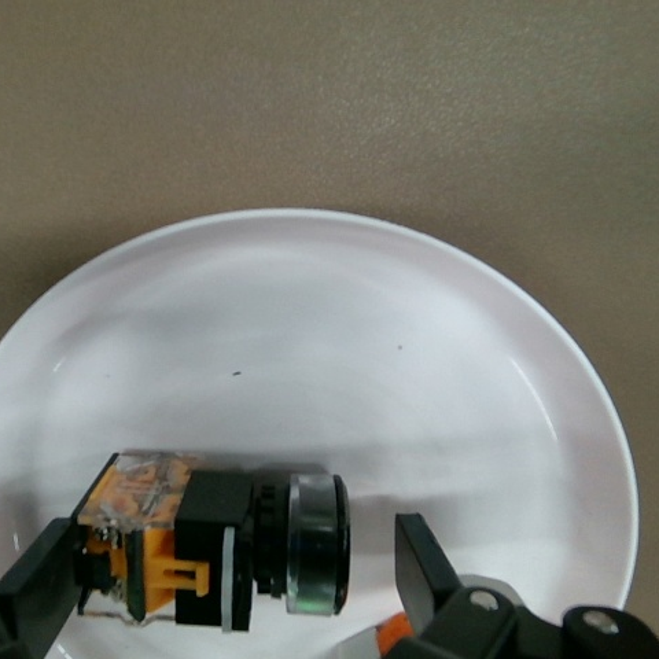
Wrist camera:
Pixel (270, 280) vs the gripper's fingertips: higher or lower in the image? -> higher
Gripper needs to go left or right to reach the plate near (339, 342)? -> right
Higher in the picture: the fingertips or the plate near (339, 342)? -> the plate near (339, 342)
